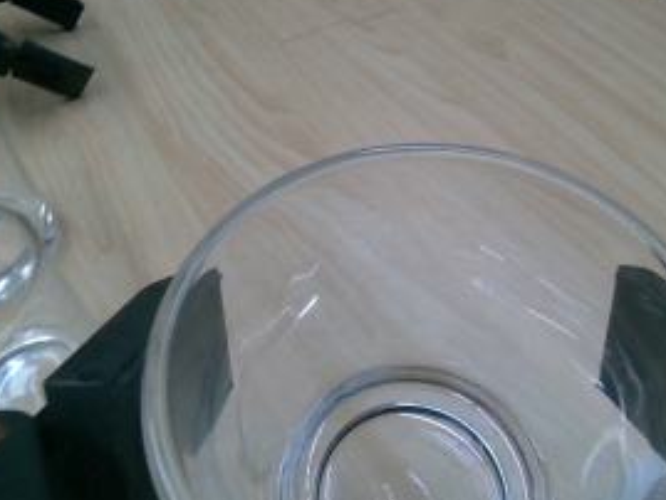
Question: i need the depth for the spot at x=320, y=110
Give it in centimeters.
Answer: roughly 34.7 centimeters

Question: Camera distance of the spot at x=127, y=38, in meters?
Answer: roughly 0.401 meters

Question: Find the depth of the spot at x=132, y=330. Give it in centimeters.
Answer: roughly 7.7 centimeters

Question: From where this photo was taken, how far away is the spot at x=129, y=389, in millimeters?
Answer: roughly 68 millimeters

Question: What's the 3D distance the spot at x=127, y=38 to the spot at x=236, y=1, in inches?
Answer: roughly 3.4 inches

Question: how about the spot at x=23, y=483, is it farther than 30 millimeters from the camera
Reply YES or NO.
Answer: YES

